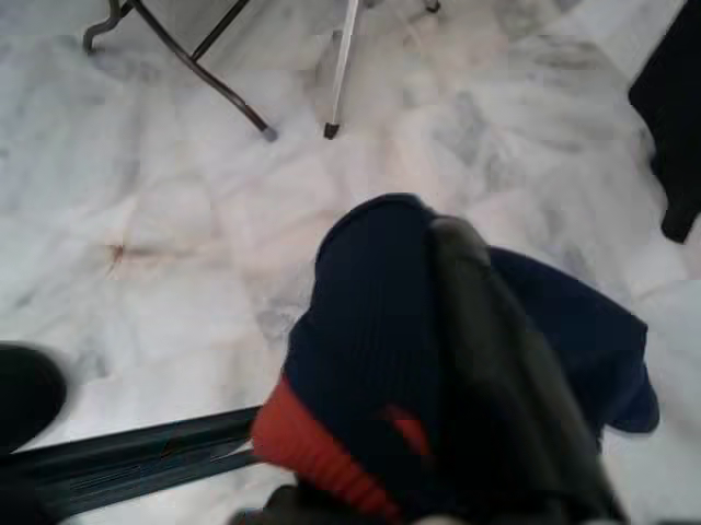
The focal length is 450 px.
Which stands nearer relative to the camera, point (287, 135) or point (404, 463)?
point (404, 463)

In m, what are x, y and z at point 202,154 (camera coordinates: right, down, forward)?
(-0.315, -0.221, 0.935)

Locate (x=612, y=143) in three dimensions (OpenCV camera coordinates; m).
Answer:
(0.502, -0.222, 0.848)

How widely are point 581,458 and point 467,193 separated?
806mm

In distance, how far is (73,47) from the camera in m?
1.098

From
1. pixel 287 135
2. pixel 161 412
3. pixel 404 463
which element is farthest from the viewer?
pixel 287 135

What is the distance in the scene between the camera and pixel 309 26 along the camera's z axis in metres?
1.030

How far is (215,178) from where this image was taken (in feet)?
2.987

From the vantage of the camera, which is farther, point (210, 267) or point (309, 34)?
point (309, 34)

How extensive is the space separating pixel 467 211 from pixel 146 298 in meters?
0.627

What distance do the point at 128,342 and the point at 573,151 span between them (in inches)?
35.96

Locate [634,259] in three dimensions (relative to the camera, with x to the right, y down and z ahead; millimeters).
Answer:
(488, 1, 761)

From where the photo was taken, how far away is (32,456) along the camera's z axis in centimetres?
11.8

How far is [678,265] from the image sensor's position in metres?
0.749

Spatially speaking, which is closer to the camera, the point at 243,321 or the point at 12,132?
the point at 243,321

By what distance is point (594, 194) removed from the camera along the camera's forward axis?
0.815 m

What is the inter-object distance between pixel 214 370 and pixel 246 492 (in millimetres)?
207

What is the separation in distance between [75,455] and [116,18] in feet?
3.421

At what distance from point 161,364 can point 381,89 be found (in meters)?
0.701

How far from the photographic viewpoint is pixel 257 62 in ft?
3.299

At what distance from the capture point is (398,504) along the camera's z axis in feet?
0.217

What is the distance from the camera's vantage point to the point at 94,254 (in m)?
0.886

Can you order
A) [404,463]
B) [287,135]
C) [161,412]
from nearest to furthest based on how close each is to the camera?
1. [404,463]
2. [161,412]
3. [287,135]
